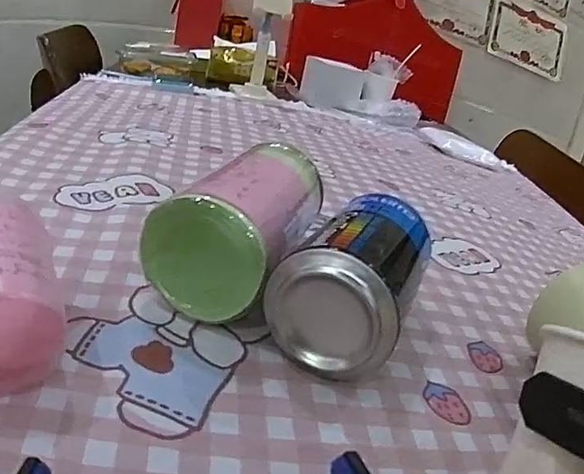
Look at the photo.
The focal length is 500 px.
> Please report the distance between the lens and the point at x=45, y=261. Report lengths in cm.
About 18.4 centimeters.
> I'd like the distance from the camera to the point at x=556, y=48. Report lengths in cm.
About 135.7 centimeters.
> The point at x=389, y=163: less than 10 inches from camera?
No.
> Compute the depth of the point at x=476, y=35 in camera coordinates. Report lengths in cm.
About 132.3 centimeters.
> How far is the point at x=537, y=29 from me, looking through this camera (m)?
About 1.325 meters.
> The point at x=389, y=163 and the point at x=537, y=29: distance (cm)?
About 109.7 centimeters.
